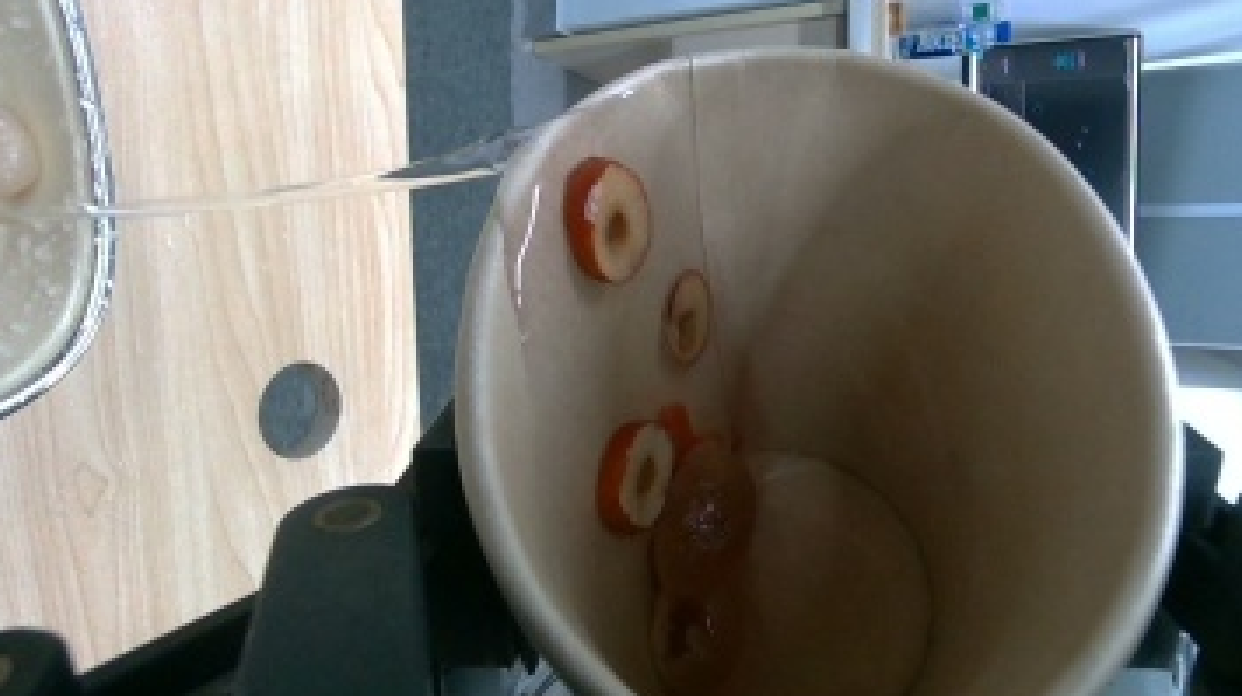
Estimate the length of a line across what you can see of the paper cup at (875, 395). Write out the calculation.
True span ≈ 7.4 cm
Edges: (456, 395), (1173, 395)
Apparent span = 1173 − 456 = 717 px
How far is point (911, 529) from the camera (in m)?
0.147
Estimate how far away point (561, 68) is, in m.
1.737
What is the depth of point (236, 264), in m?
0.353
